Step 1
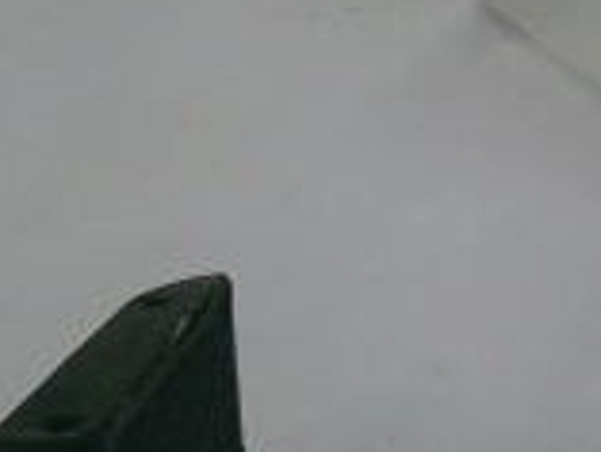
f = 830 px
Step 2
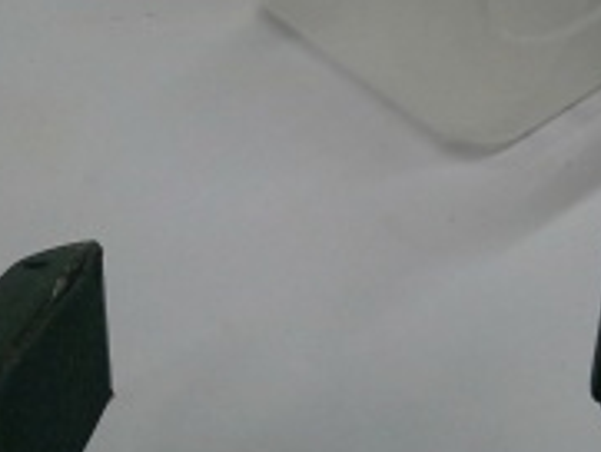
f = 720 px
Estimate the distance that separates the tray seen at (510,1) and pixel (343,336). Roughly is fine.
0.12 m.
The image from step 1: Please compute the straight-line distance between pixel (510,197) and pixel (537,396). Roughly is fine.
0.07 m.
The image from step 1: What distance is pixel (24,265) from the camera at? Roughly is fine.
0.24 m.
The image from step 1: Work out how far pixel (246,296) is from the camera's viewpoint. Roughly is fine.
0.22 m.
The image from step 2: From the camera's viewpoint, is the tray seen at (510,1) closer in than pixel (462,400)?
No.
